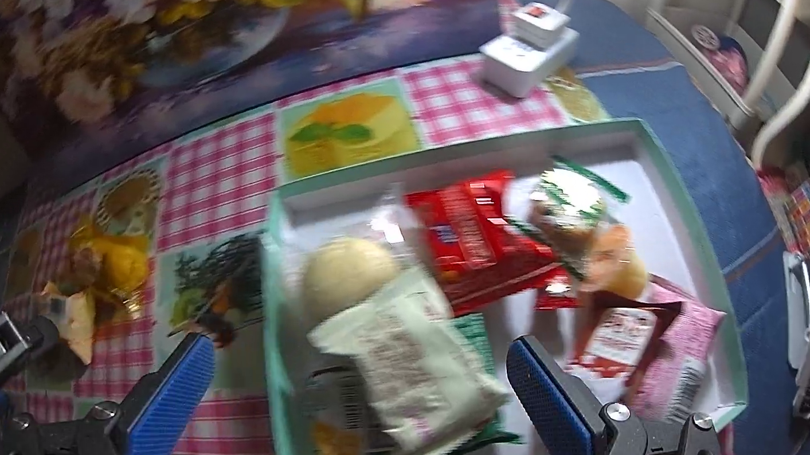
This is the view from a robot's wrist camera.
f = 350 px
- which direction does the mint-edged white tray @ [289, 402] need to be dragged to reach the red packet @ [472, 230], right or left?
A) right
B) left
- A) right
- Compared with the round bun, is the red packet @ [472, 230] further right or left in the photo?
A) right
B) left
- A) right
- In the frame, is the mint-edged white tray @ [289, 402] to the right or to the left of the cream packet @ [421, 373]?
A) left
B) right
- A) left
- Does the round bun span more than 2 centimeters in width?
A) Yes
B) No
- A) Yes
